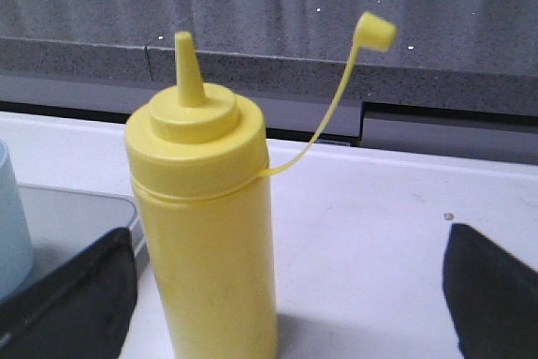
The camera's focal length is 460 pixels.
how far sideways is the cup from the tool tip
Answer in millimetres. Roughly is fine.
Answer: About 166 millimeters left.
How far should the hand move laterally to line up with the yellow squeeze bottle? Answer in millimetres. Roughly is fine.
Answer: 42 millimeters left, approximately.
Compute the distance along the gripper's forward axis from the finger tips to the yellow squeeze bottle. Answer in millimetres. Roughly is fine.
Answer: Looks like 75 millimeters.
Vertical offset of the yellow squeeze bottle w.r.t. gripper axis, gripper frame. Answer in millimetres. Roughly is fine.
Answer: It's 2 millimeters up.
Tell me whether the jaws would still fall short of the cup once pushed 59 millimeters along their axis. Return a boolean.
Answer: true
